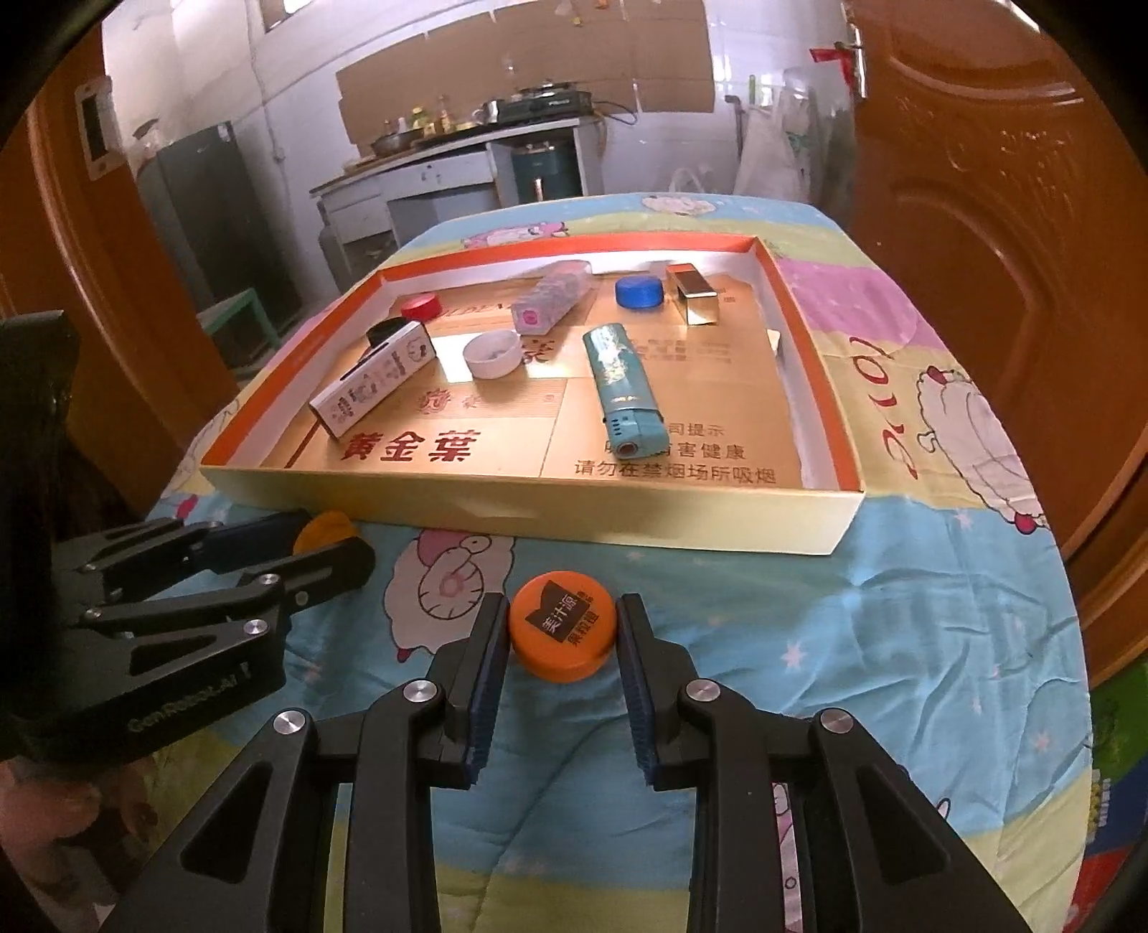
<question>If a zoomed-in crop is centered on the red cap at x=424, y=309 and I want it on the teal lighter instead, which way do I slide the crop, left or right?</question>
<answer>right</answer>
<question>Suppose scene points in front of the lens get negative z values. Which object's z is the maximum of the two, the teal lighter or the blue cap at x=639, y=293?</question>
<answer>the teal lighter</answer>
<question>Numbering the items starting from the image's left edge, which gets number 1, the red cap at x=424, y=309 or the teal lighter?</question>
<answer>the red cap</answer>
